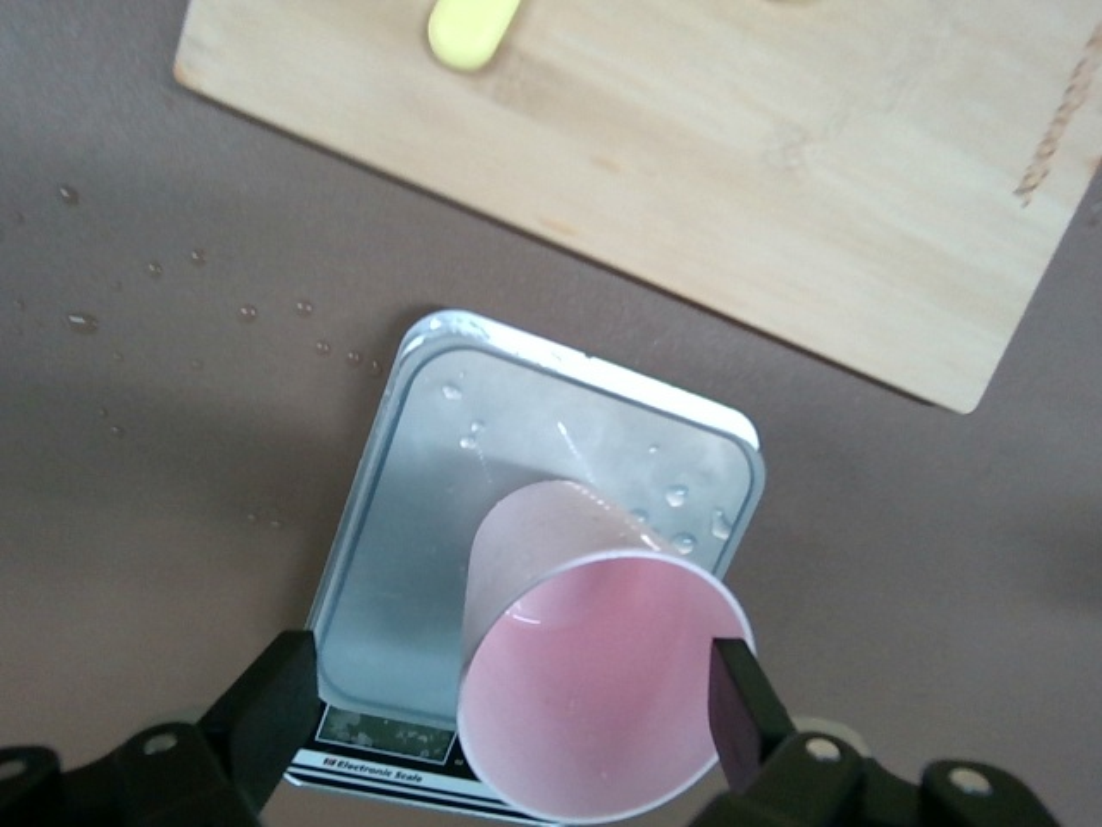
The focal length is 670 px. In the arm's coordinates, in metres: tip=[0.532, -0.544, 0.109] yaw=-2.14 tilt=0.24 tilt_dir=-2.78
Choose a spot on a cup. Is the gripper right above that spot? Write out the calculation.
Cup: pixel (594, 690)
Where the gripper would land: (476, 510)
Gap right in the picture ≈ 0.028 m
Gap up in the picture ≈ -0.029 m
Picture right, in the arm's axes = (cos(yaw), sin(yaw)) = (cos(-2.14), sin(-2.14)) = (-0.539, -0.842)
Picture up, in the arm's axes = (-sin(yaw), cos(yaw)) = (0.842, -0.539)
Move = gap right × picture right + gap up × picture up = 0.028 × (-0.539, -0.842) + (-0.029) × (0.842, -0.539) = (-0.040, -0.008) m
Goal = tip + move = (0.532, -0.544) + (-0.040, -0.008) = (0.492, -0.552) m
Length of the move = √((-0.040)² + (-0.008)²) = 0.041 m
Lined up (within 0.02 m)? 0.041 ≥ 0.02, so no
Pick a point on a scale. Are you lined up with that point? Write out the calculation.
Scale: pixel (414, 517)
Where the gripper would land: (476, 510)
Gap right in the picture ≈ -0.024 m
Gap up in the picture ≈ 0.014 m
Picture right, in the arm's axes = (cos(yaw), sin(yaw)) = (cos(-2.14), sin(-2.14)) = (-0.539, -0.842)
Picture up, in the arm's axes = (-sin(yaw), cos(yaw)) = (0.842, -0.539)
Move = gap right × picture right + gap up × picture up = -0.024 × (-0.539, -0.842) + 0.014 × (0.842, -0.539) = (0.025, 0.013) m
Goal = tip + move = (0.532, -0.544) + (0.025, 0.013) = (0.557, -0.531) m
Length of the move = √(0.025² + 0.013²) = 0.028 m
Lined up (within 0.02 m)? 0.028 ≥ 0.02, so no
